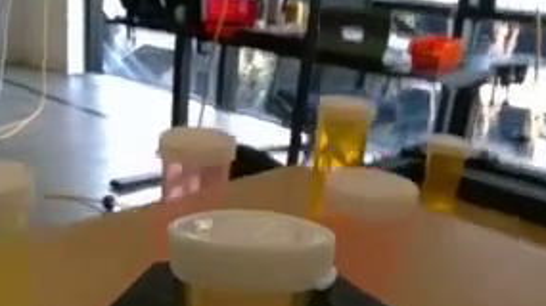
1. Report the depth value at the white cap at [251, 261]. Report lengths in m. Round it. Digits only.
0.1
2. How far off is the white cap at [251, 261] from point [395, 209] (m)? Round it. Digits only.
0.1
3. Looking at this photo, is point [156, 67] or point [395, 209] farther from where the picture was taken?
point [156, 67]
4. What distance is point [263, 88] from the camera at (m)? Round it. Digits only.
2.6
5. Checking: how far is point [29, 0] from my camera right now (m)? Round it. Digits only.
2.5
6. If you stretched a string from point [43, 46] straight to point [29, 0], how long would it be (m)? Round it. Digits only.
0.2
